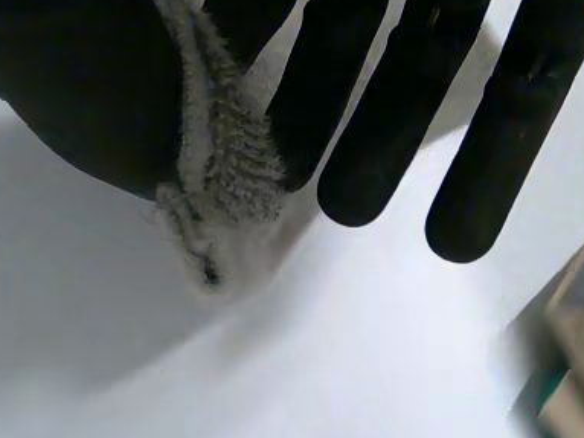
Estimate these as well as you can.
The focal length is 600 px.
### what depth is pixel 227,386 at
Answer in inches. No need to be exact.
Around 8 in.

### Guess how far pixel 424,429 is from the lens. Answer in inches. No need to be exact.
The depth is 10 in.

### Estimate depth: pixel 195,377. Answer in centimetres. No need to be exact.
It's roughly 19 cm from the lens.

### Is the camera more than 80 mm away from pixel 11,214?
Yep.

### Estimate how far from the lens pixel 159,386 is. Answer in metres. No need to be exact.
Looks like 0.19 m.

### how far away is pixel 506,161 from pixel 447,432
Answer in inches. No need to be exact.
It's about 7 in.

